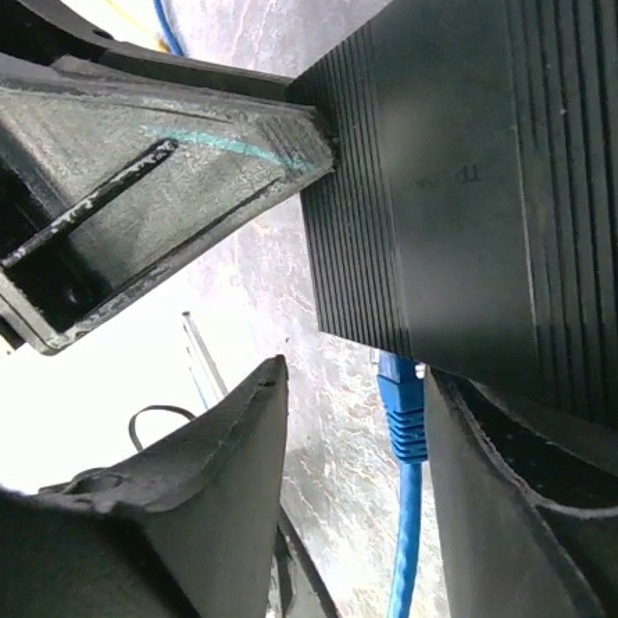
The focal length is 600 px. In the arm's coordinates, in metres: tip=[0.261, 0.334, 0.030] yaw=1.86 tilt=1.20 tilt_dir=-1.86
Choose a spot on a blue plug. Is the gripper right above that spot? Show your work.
Blue plug: at (400, 397)
Spot straight below the gripper: (384, 363)
Offset right in the image ~ 0.009 m
Offset up in the image ~ -0.006 m
Image right, in the arm's axes = (cos(yaw), sin(yaw)) = (cos(1.86), sin(1.86)) = (-0.285, 0.958)
Image up, in the arm's axes = (-sin(yaw), cos(yaw)) = (-0.958, -0.285)
Move = offset right * image right + offset up * image up = 0.009 * (-0.285, 0.958) + (-0.006) * (-0.958, -0.285) = (0.003, 0.010) m
New position = tip + move = (0.261, 0.334) + (0.003, 0.010) = (0.264, 0.344) m
Distance to move = sqrt(0.003**2 + 0.010**2) = 0.010 m
Lined up (within 0.02 m)? 0.010 < 0.02, so yes
